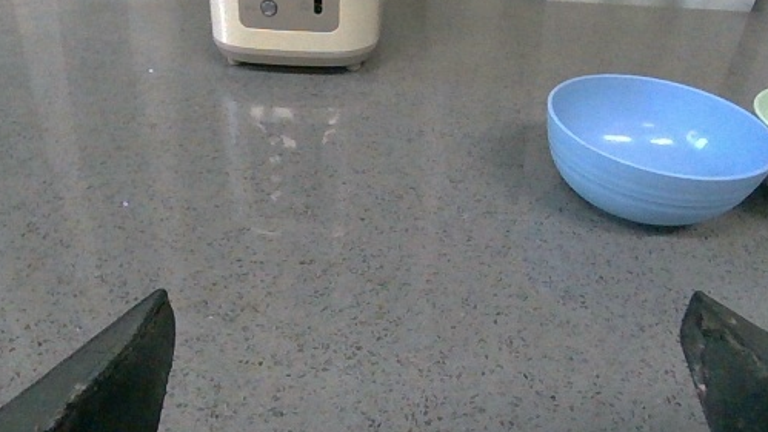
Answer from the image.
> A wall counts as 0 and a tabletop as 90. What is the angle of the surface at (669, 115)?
23 deg
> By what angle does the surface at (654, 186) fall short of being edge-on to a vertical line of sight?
12 deg
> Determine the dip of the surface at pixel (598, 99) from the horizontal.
68 deg
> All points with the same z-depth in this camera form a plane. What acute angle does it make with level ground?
54 deg
